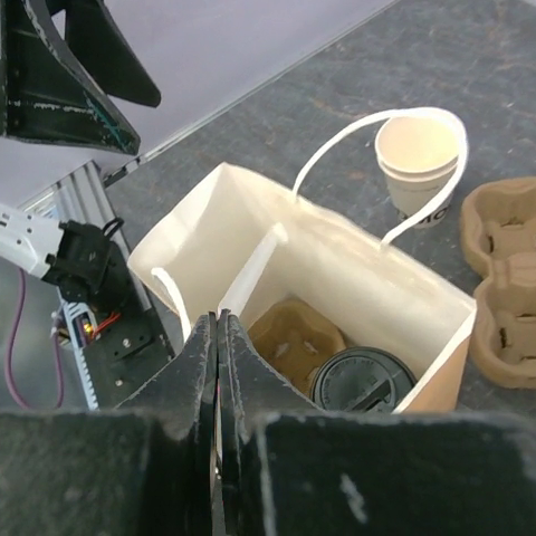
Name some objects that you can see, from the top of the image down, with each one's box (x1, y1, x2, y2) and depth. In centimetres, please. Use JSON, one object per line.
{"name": "white paper bag", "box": [128, 108, 476, 411], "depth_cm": 43.8}
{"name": "white paper cup", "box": [375, 117, 459, 228], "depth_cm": 49.6}
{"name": "brown cardboard cup carrier", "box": [248, 299, 346, 395], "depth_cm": 56.0}
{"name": "black cup lid", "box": [312, 347, 415, 413], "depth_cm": 39.6}

